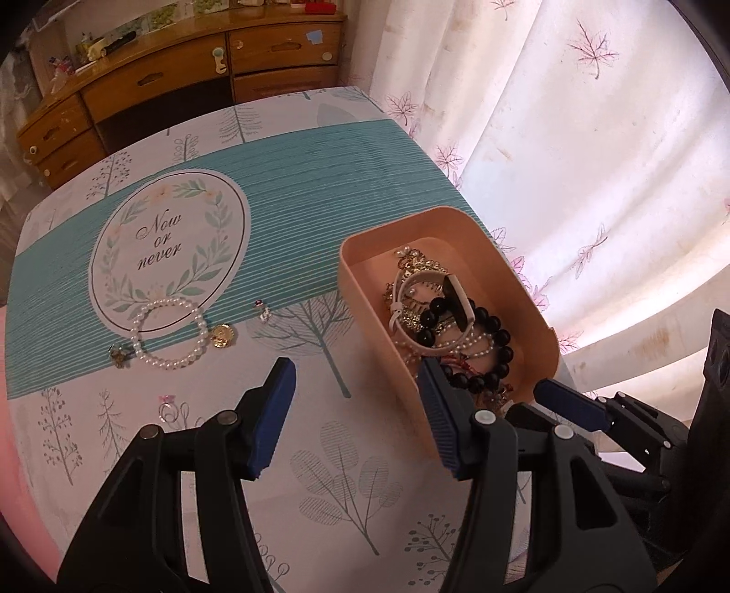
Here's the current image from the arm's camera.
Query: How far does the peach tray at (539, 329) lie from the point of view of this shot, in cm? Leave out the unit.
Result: 20.0
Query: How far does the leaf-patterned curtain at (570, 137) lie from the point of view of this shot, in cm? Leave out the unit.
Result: 22.5
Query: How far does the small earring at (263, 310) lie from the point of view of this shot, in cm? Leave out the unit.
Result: 21.8
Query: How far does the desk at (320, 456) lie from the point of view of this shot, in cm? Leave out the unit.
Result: 17.6
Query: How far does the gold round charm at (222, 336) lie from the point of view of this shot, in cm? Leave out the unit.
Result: 20.1
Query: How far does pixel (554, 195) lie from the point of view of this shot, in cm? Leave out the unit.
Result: 29.5
